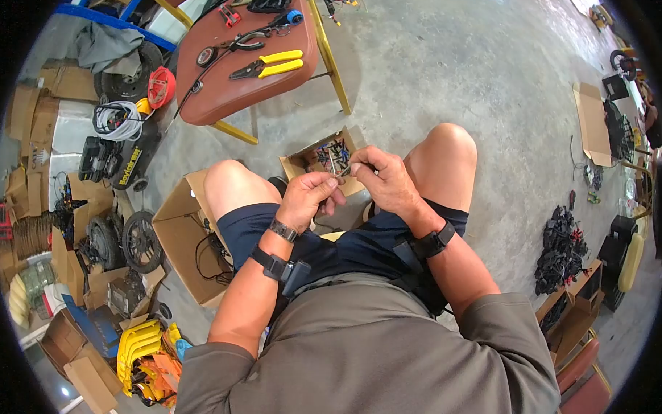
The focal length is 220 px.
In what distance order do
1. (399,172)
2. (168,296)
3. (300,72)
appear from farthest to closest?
1. (168,296)
2. (300,72)
3. (399,172)

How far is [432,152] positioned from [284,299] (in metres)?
0.376

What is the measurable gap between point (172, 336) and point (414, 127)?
2053mm

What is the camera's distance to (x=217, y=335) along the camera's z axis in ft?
0.903

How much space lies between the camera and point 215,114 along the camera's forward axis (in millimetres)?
440

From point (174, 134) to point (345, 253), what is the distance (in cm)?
115.2

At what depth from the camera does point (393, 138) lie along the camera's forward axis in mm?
783

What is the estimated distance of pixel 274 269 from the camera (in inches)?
13.42

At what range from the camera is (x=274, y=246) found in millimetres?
349

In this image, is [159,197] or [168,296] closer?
[159,197]

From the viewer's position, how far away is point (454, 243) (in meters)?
0.318

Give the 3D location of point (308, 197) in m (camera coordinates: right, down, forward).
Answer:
(-0.036, -0.016, 0.355)

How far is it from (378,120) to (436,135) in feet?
1.501

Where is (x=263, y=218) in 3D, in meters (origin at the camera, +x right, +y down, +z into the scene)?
(-0.141, 0.024, 0.453)

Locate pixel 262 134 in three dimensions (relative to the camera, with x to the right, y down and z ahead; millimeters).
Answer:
(-289, -303, 873)

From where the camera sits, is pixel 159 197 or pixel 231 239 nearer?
pixel 231 239

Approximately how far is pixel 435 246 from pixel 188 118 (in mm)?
609

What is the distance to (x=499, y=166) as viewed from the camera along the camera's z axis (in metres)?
0.706

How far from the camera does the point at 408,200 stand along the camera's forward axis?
1.077ft

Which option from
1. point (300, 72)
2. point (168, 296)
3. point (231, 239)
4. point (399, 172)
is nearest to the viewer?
point (399, 172)

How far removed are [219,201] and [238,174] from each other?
68 mm

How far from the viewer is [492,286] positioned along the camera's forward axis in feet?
0.931
